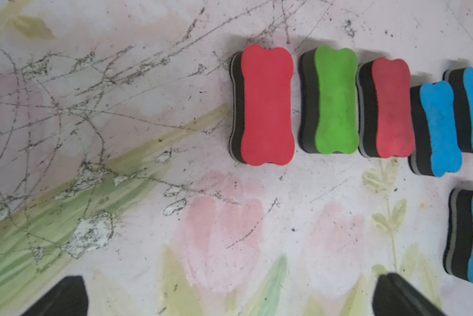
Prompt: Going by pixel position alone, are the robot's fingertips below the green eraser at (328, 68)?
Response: yes

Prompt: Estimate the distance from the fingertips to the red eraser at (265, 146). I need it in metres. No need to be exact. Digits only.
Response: 0.11

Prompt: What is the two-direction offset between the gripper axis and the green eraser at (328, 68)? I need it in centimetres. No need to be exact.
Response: right by 7, up by 2

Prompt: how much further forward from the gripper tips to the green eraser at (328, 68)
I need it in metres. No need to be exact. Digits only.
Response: 0.14

